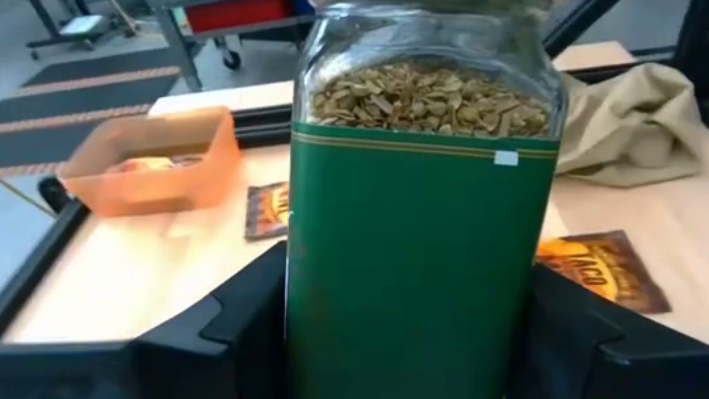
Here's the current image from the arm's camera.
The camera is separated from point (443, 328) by 0.07 metres.
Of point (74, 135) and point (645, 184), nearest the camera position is point (645, 184).
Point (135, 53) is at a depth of 3.37 metres.
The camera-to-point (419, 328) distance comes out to 0.07 metres.
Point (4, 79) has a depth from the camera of 3.40 metres.
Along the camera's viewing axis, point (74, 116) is 2.71 metres out.
